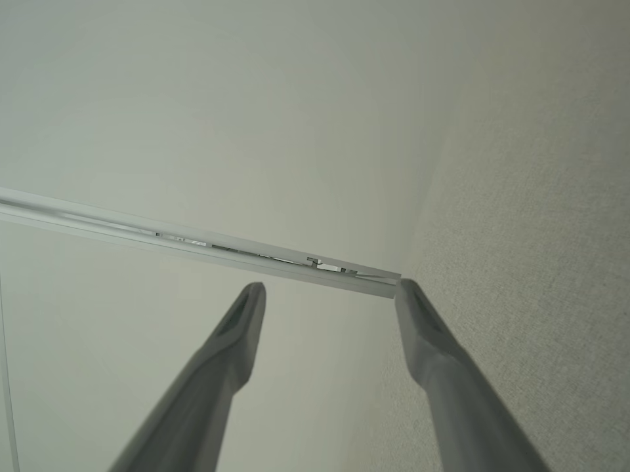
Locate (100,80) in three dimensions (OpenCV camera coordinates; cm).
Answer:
(-36.9, -26.7, 58.0)

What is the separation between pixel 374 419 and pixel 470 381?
43.3cm

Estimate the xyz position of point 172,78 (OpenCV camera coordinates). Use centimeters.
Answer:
(-24.5, -26.9, 58.2)

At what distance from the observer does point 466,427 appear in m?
0.06

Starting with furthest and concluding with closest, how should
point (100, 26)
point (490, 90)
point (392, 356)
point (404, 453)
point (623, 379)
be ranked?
point (100, 26) > point (392, 356) > point (490, 90) > point (404, 453) > point (623, 379)

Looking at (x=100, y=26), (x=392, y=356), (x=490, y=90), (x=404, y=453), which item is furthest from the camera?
(x=100, y=26)

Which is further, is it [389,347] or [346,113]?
[346,113]

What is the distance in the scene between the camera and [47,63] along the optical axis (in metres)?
0.57

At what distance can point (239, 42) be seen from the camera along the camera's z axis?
0.57 metres

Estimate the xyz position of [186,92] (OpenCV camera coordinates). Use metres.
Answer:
(-0.224, -0.248, 0.587)

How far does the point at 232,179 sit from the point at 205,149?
0.230 ft

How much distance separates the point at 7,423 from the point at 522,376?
1.05m

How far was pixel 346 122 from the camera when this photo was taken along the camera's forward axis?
0.60 metres

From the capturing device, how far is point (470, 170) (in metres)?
0.34

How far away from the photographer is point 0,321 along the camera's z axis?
2.189ft

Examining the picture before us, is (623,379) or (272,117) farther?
(272,117)

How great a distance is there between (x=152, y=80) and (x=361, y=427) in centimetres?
67.8

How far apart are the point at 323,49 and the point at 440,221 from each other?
38.2cm

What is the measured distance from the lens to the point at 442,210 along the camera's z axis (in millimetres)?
383

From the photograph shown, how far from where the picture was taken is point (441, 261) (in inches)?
13.58

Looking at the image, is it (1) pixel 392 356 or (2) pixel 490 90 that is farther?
(1) pixel 392 356

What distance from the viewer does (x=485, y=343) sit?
226mm

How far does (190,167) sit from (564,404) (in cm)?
62.3
